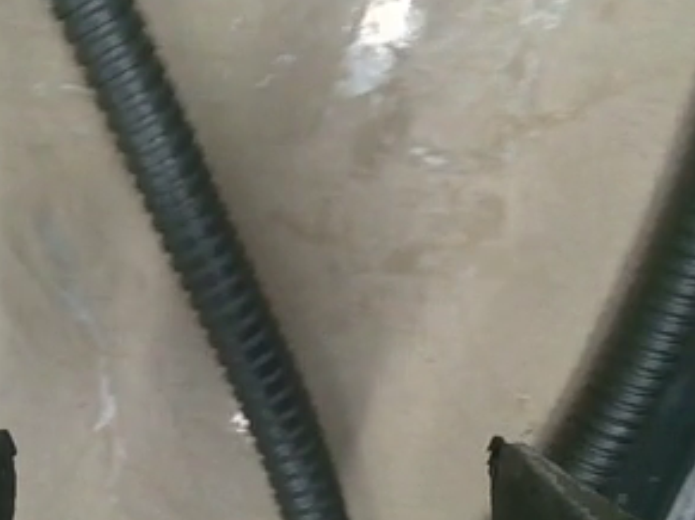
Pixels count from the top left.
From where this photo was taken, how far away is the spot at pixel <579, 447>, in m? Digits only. 0.199
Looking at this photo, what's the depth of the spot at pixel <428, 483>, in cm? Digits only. 20.4
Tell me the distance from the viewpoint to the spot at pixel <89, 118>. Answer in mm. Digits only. 165
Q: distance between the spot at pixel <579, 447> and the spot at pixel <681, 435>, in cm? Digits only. 2.9
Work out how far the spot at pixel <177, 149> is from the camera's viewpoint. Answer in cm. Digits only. 16.2
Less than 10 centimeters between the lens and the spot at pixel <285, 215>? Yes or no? No.
